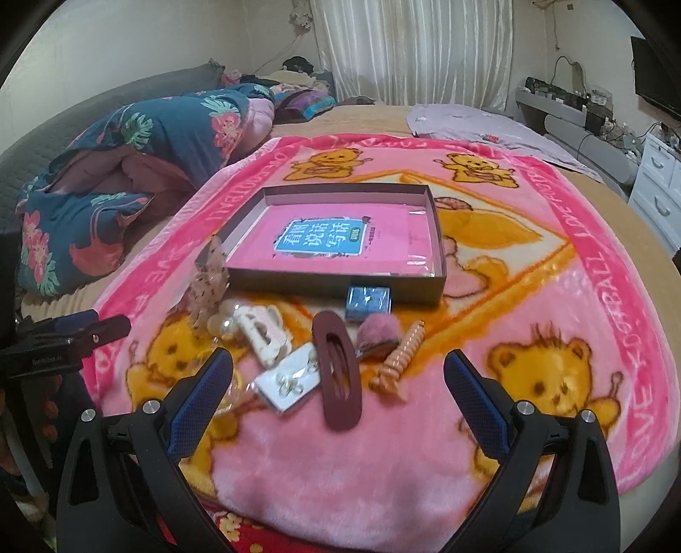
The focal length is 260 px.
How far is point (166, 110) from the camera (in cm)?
43.1
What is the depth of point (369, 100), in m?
2.13
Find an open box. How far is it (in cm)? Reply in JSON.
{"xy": [439, 238], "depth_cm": 29.9}
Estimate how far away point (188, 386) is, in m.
0.08
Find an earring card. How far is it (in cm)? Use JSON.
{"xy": [290, 379], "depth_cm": 20.3}
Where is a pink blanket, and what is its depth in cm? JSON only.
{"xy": [553, 264], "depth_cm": 28.6}
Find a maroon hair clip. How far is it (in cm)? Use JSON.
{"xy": [341, 379], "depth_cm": 20.1}
